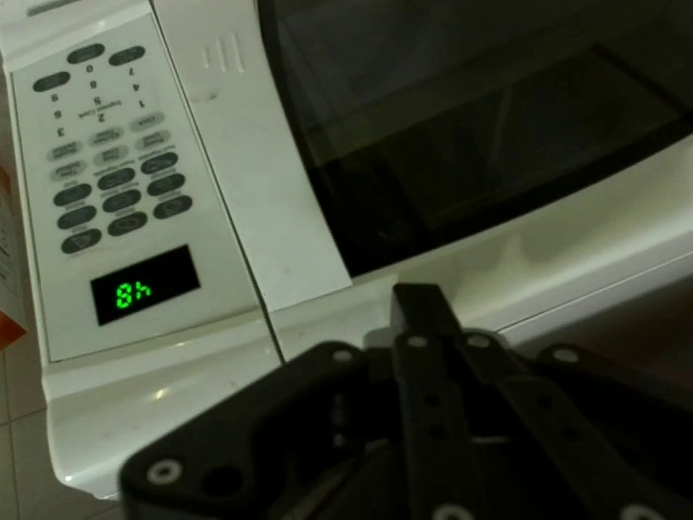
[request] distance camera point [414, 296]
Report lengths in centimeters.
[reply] Somewhere near 15.6 centimeters.
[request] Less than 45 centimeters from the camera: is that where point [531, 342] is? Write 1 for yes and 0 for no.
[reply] 1
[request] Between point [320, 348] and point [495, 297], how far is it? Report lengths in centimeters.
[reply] roughly 8.1 centimeters
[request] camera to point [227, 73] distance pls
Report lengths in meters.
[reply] About 0.237 meters.
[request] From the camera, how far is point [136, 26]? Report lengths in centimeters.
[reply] That's 25.6 centimeters.
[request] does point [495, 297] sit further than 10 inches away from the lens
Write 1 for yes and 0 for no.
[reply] 0
